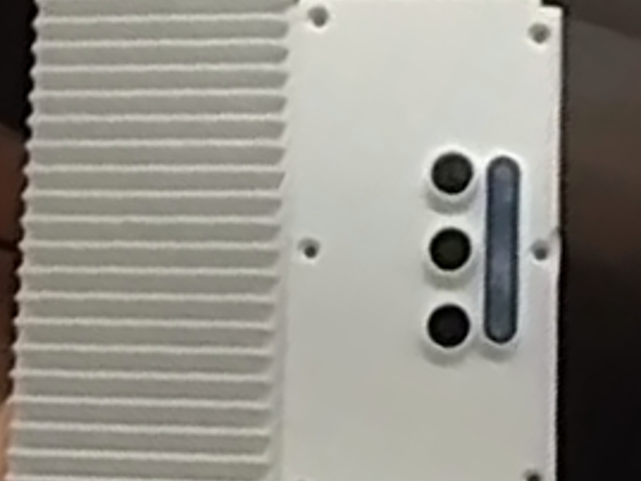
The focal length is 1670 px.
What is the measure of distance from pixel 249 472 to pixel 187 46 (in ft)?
0.356

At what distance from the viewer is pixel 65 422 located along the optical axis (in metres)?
0.414

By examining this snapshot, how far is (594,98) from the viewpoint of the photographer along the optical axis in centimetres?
76.5

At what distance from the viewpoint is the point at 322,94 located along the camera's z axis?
41.7 centimetres

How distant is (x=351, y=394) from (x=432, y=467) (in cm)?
2.6

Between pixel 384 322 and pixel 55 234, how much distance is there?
8.7cm

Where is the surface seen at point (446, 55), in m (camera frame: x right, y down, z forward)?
(0.031, -0.046, 0.409)

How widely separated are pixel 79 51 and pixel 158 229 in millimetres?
51

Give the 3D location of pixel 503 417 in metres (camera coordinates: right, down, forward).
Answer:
(0.043, 0.042, 0.395)

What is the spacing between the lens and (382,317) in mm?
403

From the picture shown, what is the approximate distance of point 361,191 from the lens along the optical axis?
0.408m

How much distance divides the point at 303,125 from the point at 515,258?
0.064 m

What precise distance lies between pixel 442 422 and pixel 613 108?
1.305 ft

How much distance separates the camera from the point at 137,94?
1.392ft

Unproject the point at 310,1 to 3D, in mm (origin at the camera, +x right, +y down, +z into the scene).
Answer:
(-2, -61, 420)

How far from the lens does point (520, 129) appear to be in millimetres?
401

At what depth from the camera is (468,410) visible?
15.62 inches

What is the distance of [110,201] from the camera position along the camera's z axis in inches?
16.61
